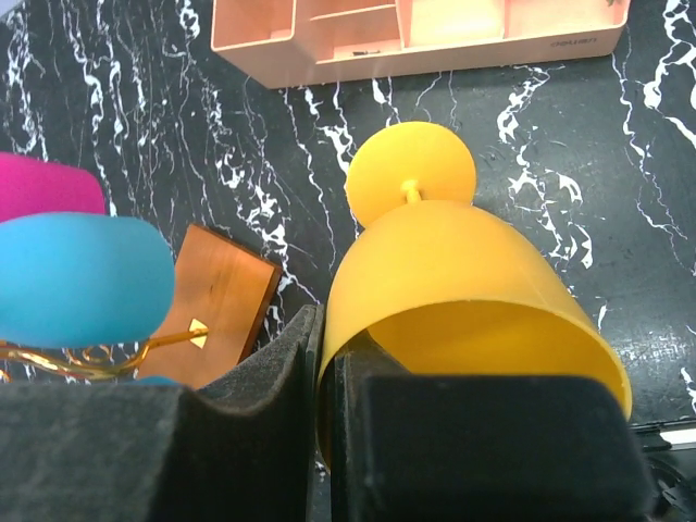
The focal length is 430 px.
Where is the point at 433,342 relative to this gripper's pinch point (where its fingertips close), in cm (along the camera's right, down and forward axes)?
(4.1, 1.3, 1.8)

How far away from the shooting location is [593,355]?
0.11 m

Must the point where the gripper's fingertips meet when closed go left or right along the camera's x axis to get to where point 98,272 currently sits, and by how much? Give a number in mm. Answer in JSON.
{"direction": "left", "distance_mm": 129}

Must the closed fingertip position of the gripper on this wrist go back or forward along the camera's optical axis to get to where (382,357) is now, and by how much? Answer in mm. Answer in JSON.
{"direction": "back", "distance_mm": 56}

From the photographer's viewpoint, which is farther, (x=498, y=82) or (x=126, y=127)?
(x=126, y=127)

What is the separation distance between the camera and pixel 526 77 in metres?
0.36

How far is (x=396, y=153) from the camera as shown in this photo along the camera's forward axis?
23.4cm

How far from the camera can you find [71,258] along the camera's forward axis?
22.2 cm

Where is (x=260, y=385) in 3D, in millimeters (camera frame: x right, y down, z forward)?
(-16, 22, 77)

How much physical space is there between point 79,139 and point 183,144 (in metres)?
0.18

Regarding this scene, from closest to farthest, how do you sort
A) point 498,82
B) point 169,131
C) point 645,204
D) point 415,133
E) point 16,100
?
point 415,133, point 645,204, point 498,82, point 169,131, point 16,100

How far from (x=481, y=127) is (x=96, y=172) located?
18.93 inches

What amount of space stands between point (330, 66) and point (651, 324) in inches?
13.59

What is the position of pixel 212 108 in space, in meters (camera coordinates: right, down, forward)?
(-0.155, -0.178, 0.483)

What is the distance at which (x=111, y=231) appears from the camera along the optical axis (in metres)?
0.24

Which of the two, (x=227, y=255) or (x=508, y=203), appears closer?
(x=508, y=203)

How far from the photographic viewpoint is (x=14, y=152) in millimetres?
618

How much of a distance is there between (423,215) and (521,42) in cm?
27.6

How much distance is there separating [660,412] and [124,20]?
27.84 inches

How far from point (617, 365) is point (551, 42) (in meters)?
0.31

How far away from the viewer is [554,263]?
1.149 feet

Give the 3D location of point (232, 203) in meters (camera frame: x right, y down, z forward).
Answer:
(-0.129, -0.067, 0.471)

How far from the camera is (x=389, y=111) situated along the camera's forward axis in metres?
0.41

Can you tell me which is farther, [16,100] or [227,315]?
[16,100]

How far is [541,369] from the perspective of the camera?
0.450 feet

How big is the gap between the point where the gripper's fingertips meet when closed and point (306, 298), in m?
0.29

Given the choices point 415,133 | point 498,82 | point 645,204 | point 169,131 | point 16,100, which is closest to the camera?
point 415,133
